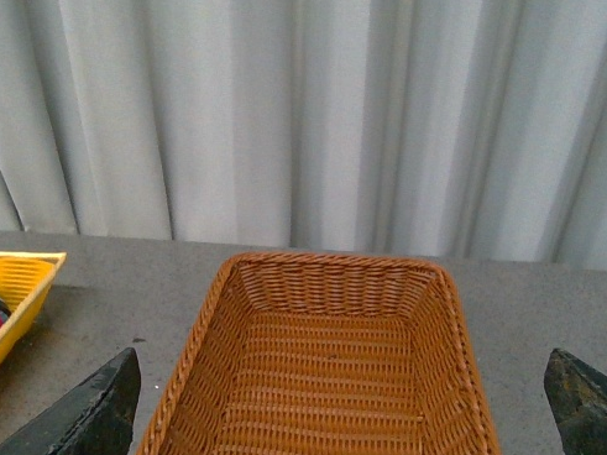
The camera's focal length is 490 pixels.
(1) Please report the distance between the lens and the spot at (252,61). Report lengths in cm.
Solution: It's 57.0 cm away.
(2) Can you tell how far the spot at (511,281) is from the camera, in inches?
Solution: 24.9 in from the camera.
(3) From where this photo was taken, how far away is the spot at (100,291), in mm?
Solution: 592 mm.
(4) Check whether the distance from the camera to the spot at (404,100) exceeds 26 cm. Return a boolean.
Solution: True
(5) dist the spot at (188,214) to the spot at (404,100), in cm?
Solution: Somewhere around 33.0 cm.
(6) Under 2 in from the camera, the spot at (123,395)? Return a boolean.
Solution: False
